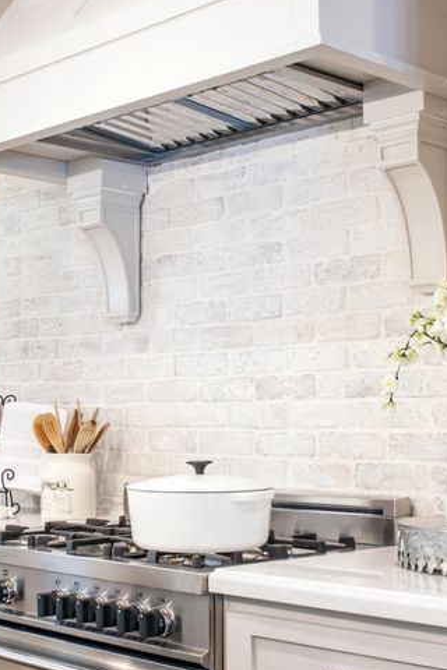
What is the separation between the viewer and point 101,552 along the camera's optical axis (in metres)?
2.39

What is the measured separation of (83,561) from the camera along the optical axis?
2.31m

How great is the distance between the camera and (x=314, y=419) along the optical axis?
277 cm

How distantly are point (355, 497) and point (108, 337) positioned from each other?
1165 mm

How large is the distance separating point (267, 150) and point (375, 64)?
0.75 meters

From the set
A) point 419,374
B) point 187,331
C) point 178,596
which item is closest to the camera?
point 178,596

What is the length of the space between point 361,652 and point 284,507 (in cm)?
89

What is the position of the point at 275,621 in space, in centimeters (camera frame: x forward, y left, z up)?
(193, -9, -51)

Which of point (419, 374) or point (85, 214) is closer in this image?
point (419, 374)

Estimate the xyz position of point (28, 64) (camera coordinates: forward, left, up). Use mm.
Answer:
(2777, 490, 677)

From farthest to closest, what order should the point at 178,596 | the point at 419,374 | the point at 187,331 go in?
1. the point at 187,331
2. the point at 419,374
3. the point at 178,596

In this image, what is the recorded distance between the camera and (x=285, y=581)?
1.89 metres

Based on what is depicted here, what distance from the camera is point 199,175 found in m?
3.13

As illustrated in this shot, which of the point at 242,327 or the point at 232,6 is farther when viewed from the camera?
the point at 242,327

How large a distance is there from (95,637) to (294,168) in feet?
4.27

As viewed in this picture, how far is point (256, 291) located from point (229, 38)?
85 centimetres

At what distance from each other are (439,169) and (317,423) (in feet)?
2.34

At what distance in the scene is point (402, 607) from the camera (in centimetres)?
171

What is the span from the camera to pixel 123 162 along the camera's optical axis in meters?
3.23

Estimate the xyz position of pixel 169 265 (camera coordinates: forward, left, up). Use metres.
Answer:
(3.21, 0.16, 0.20)

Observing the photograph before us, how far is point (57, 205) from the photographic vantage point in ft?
11.9

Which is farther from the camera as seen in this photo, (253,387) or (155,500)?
(253,387)

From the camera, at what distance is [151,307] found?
10.7 feet
